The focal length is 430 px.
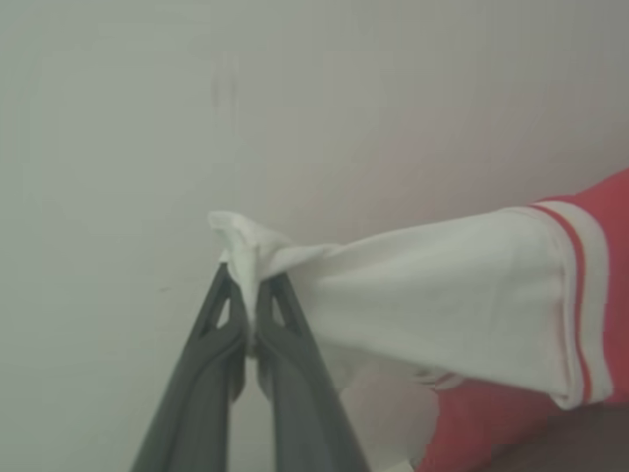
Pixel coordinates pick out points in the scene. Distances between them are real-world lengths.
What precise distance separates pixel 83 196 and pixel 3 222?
0.194 feet

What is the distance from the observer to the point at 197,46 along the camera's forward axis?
0.260 meters

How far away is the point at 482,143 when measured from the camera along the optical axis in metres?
0.321

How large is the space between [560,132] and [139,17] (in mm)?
301

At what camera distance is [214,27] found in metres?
0.259

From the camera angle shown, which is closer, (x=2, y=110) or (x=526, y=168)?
(x=2, y=110)

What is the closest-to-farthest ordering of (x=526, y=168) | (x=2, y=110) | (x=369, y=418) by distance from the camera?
(x=2, y=110) → (x=526, y=168) → (x=369, y=418)

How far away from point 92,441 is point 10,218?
0.674 feet

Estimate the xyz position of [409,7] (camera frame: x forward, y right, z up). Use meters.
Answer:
(0.279, 0.059, 0.145)

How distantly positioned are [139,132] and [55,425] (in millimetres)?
257

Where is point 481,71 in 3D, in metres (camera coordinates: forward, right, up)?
(0.303, 0.112, 0.111)

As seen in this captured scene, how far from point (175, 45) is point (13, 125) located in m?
0.116

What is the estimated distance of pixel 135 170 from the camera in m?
0.277

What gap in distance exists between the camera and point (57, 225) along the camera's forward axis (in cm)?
27.8

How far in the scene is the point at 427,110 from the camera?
0.305 meters

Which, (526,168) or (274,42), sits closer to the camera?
(274,42)

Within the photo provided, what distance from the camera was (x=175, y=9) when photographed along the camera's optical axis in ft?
0.824

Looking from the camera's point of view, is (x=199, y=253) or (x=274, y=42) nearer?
(x=274, y=42)

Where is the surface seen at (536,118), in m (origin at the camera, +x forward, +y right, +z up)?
(0.323, 0.157, 0.084)

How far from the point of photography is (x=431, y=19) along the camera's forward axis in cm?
28.5

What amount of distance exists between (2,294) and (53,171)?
0.338 feet

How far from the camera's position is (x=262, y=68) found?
0.896ft

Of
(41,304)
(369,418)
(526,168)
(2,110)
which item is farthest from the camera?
(369,418)
